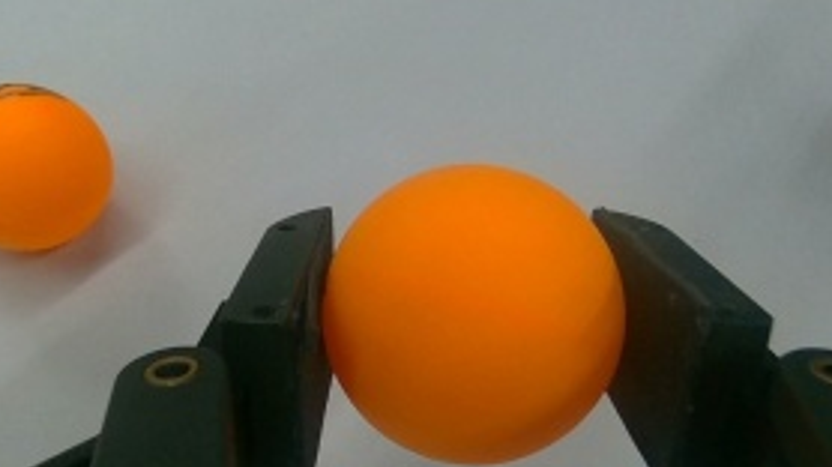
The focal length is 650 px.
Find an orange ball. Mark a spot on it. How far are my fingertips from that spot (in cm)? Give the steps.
Where the fingertips would meet: at (453, 266), depth ≈ 11.2 cm
Orange ball: at (471, 288), depth ≈ 8.0 cm
Ahead = object depth - fingertip depth = 8.0 - 11.2 = -3.2 cm
Right of the fingertips ≈ -0.1 cm
Down from the fingertips ≈ 0.2 cm
Total distance = √(ahead² + right² + down²) = √((-3.2)² + (-0.1)² + 0.2²) = 3.2 cm
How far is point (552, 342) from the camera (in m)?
0.080
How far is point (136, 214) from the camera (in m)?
0.180
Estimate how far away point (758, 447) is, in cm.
7.4
